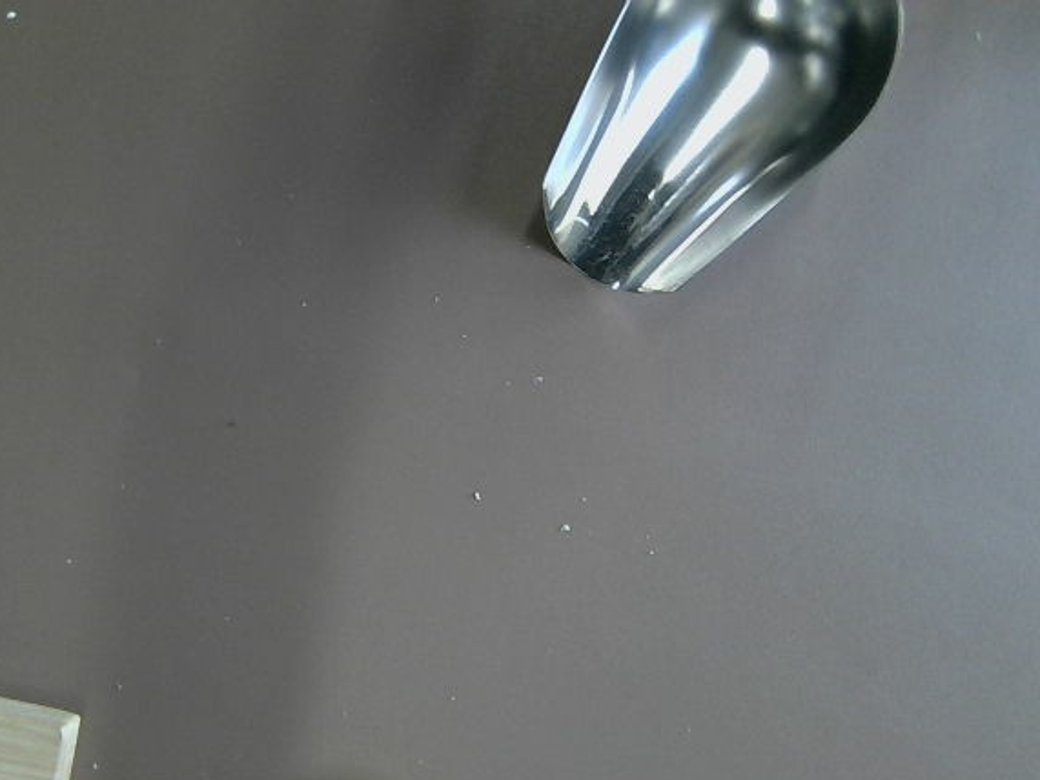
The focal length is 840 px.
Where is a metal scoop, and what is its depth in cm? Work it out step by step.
Pixel: (711, 137)
Edge pixels: (595, 67), (812, 171)
Size in the image = √((812 − 595)² + (171 − 67)²) = 241 px
True size ≈ 9.1 cm
Distance = focal length × true size ÷ size in the image = 840 × 9.1 ÷ 241 = 31.7 cm
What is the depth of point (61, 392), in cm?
34.8
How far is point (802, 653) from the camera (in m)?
0.363
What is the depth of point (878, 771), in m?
0.368
